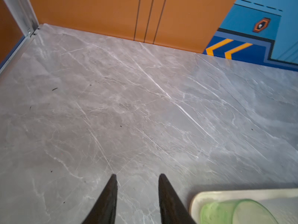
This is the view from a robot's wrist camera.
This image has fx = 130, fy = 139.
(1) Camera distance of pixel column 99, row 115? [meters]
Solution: 0.270
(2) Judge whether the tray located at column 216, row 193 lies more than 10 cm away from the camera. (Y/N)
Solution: Y
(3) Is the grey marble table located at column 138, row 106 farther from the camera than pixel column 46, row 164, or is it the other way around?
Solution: grey marble table located at column 138, row 106
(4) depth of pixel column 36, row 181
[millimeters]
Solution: 190
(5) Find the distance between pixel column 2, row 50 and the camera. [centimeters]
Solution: 30.4
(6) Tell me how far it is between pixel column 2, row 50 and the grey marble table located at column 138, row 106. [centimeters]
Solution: 39.6
